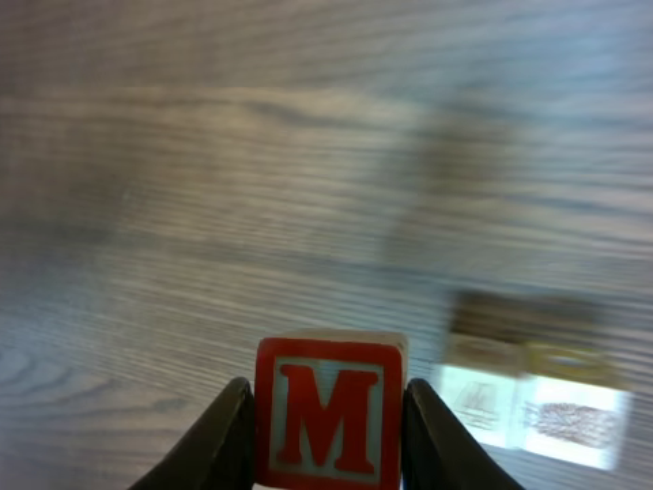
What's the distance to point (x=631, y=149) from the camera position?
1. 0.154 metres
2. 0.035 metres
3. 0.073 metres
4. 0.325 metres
1.

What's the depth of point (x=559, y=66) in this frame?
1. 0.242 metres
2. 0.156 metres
2.

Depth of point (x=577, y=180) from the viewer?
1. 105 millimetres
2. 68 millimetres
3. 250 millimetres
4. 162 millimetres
4.

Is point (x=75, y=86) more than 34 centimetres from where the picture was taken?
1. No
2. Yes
1.

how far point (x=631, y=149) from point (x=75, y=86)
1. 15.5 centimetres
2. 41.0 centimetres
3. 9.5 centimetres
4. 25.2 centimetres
4.

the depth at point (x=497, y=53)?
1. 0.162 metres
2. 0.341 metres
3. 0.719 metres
1.

